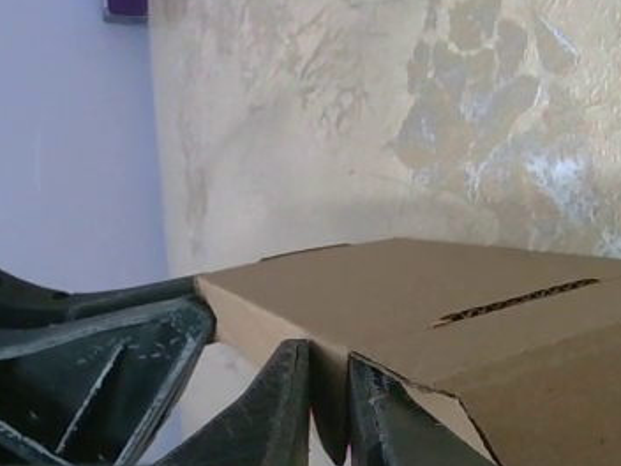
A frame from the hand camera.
With respect to the fingers, the plain brown cardboard box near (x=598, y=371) is located on the right.
